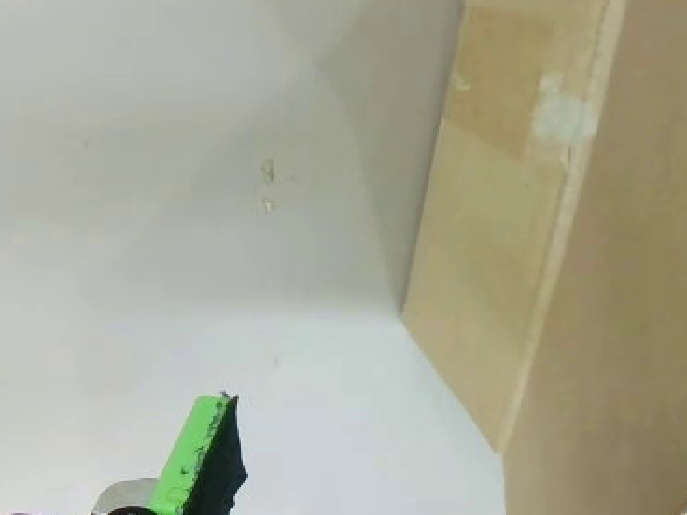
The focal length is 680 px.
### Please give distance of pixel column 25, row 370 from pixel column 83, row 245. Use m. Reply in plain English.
Going straight from pixel column 25, row 370 to pixel column 83, row 245 covers 0.067 m.

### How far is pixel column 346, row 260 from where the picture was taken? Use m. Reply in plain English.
Along the camera's viewing axis, pixel column 346, row 260 is 0.301 m out.

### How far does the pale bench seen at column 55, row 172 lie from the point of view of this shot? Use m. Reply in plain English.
From the lens, the pale bench seen at column 55, row 172 is about 0.247 m away.

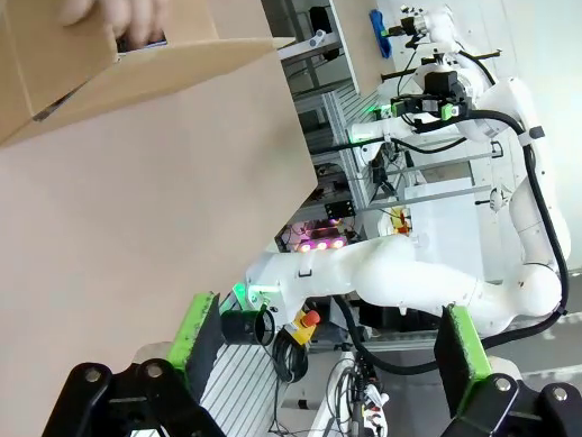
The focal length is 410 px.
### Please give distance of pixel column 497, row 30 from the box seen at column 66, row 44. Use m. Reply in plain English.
Going straight from pixel column 497, row 30 to the box seen at column 66, row 44 covers 3.012 m.

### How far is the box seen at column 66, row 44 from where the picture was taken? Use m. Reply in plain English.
Along the camera's viewing axis, the box seen at column 66, row 44 is 0.274 m out.

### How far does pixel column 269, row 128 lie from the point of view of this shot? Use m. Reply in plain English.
From the lens, pixel column 269, row 128 is about 0.897 m away.

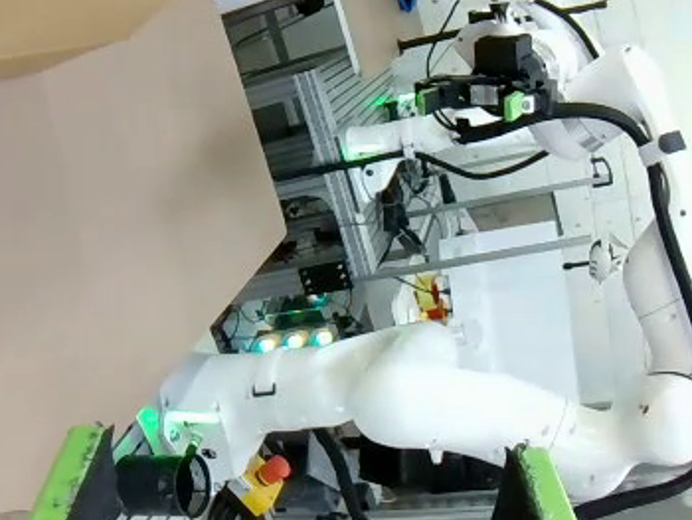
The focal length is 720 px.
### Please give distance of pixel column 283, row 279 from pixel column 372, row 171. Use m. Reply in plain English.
Going straight from pixel column 283, row 279 to pixel column 372, row 171 covers 0.410 m.

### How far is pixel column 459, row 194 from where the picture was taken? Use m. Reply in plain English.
Along the camera's viewing axis, pixel column 459, row 194 is 2.702 m out.

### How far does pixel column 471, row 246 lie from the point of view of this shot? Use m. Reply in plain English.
From the lens, pixel column 471, row 246 is about 1.980 m away.

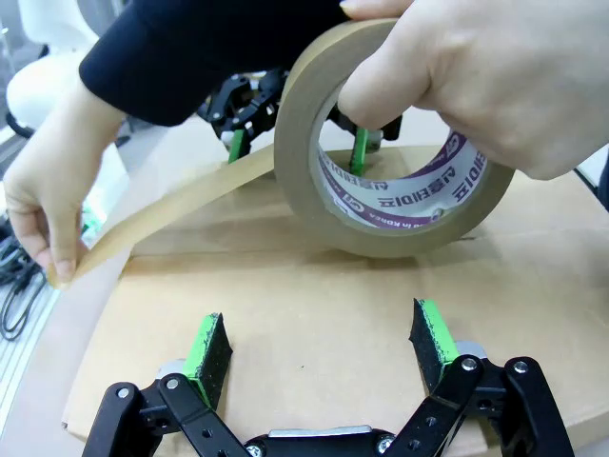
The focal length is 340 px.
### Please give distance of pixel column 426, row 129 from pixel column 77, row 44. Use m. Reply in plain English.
Going straight from pixel column 426, row 129 to pixel column 77, row 44 covers 0.662 m.

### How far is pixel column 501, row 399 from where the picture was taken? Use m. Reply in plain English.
Along the camera's viewing axis, pixel column 501, row 399 is 0.089 m out.

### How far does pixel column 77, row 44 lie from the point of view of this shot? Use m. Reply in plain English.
From the lens, pixel column 77, row 44 is about 0.477 m away.

